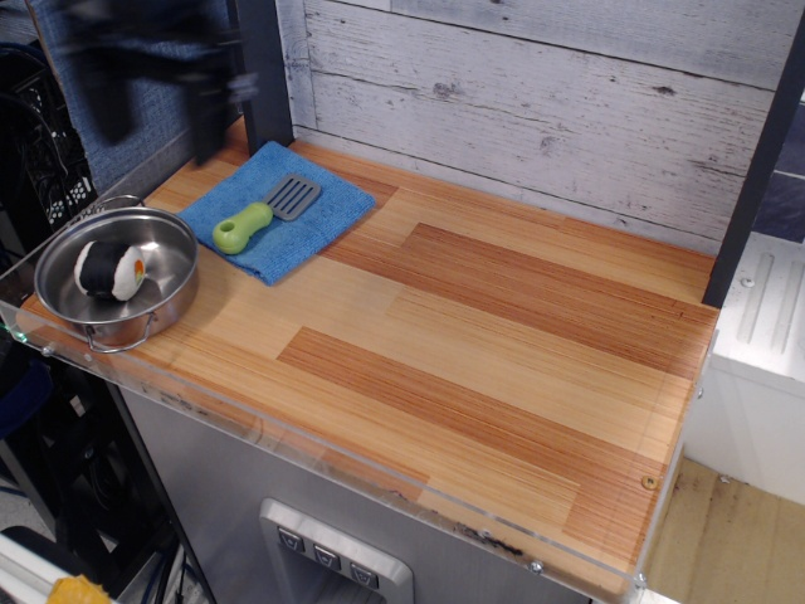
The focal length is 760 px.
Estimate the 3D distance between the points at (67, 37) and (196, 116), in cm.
7.7
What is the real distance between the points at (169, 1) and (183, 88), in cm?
4.0
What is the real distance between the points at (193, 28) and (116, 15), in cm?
3.3
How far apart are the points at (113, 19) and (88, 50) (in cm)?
3.4
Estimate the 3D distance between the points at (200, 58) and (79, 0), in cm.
7.4
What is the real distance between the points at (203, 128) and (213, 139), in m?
0.008
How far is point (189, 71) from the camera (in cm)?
34.3
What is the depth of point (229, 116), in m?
0.376
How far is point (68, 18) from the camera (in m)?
0.352
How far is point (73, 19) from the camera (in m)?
0.351
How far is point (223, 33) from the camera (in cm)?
33.9
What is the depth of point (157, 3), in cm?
33.9
